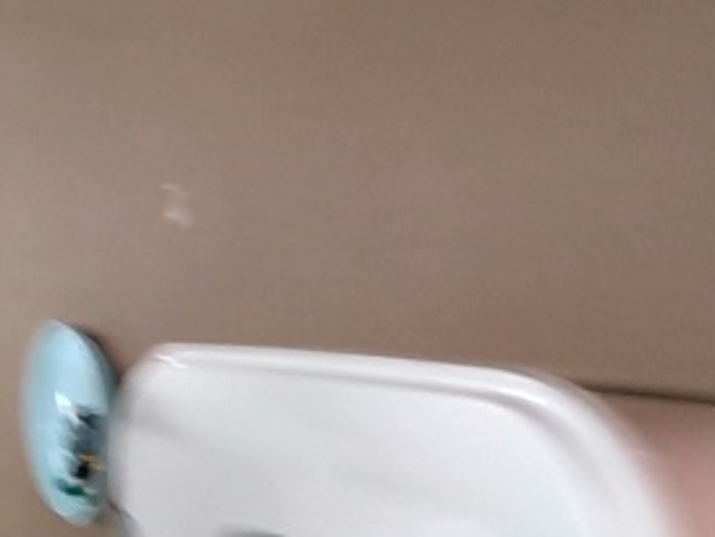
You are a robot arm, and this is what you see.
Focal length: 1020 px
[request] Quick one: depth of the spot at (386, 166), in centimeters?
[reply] 59.8cm
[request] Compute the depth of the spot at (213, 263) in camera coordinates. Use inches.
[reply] 29.7in
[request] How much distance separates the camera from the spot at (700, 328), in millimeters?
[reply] 432mm
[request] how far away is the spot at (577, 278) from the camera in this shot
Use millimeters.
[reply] 484mm
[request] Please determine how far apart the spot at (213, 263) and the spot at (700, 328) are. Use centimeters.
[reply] 40.9cm
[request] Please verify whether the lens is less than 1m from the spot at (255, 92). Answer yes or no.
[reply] yes
